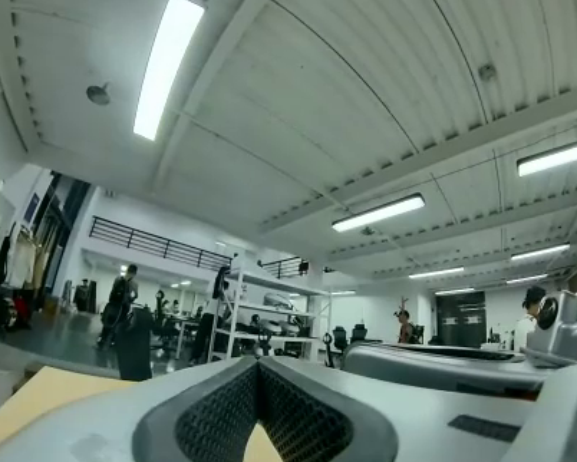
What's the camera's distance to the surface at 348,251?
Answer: Approximately 4.38 meters.
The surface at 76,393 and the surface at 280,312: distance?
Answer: Approximately 2.60 meters.
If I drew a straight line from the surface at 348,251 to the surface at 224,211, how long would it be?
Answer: Approximately 2.56 meters.
